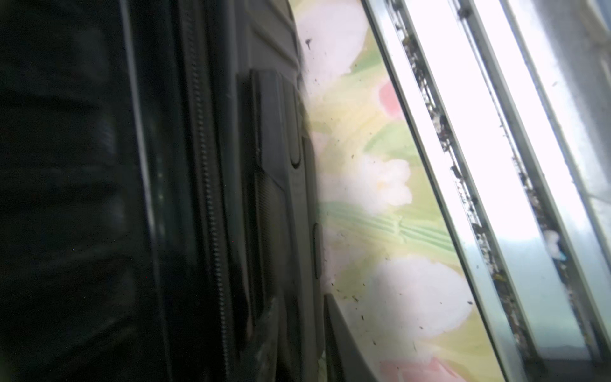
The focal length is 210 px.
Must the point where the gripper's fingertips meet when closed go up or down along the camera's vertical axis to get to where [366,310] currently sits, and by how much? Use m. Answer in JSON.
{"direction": "down", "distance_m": 0.046}

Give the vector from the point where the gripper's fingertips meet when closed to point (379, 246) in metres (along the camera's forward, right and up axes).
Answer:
(0.071, 0.060, 0.007)

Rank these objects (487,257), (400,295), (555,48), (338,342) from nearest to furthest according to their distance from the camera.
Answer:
1. (338,342)
2. (555,48)
3. (487,257)
4. (400,295)

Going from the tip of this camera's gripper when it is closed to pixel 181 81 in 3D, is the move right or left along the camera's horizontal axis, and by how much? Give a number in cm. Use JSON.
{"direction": "left", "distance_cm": 3.8}

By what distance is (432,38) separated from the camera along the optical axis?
0.135 m

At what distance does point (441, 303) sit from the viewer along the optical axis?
15.1cm

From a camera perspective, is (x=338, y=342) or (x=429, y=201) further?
(x=429, y=201)

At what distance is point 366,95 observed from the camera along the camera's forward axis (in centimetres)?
15.7

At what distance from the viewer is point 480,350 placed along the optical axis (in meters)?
0.144

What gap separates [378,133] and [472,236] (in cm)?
8.8

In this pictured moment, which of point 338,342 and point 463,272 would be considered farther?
point 463,272

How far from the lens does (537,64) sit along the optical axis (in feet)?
0.372

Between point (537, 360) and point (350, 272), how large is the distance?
0.392ft

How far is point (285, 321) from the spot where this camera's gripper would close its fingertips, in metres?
0.018

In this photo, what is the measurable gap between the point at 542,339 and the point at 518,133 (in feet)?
0.384

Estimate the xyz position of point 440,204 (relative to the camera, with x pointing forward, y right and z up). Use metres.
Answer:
(0.145, 0.094, -0.012)

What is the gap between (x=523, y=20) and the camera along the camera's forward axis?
0.372 ft

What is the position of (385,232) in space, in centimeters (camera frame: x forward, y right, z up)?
(16.3, 6.3, -3.3)

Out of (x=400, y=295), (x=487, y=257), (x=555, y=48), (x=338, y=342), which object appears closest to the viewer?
(x=338, y=342)

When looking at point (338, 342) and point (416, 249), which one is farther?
point (416, 249)

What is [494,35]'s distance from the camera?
12.0 centimetres

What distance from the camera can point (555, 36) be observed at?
0.358ft

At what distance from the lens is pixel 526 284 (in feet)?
0.425

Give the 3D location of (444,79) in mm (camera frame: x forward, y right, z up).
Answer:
(135, 90, 64)

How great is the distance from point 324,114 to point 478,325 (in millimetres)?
176

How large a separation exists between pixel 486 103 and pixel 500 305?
0.119m

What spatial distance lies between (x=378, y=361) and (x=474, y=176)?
0.508ft
